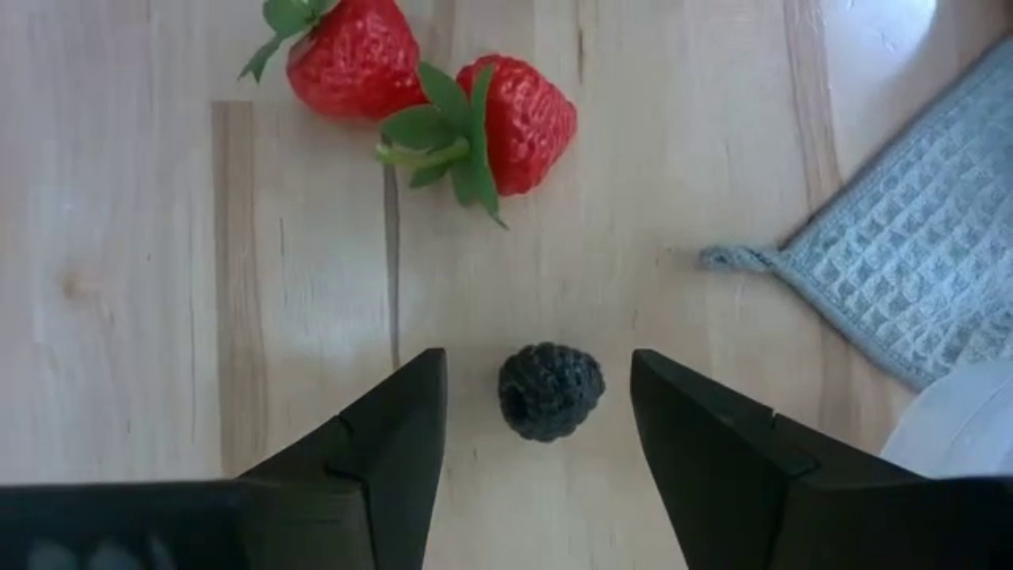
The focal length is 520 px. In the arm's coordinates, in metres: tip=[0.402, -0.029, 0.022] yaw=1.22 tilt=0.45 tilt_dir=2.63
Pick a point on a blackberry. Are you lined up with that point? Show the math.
Blackberry: at (550, 390)
Where the gripper would land: (544, 366)
Gap right in the picture ≈ 0.001 m
Gap up in the picture ≈ -0.005 m
Picture right, in the arm's axes = (cos(yaw), sin(yaw)) = (cos(1.22), sin(1.22)) = (0.344, 0.939)
Picture up, in the arm's axes = (-sin(yaw), cos(yaw)) = (-0.939, 0.344)
Move = gap right × picture right + gap up × picture up = 0.001 × (0.344, 0.939) + (-0.005) × (-0.939, 0.344) = (0.005, -0.001) m
New position = tip + move = (0.402, -0.029) + (0.005, -0.001) = (0.407, -0.030) m
Length of the move = √(0.005² + (-0.001)²) = 0.005 m
Lined up (within 0.02 m)? 0.005 < 0.02, so yes
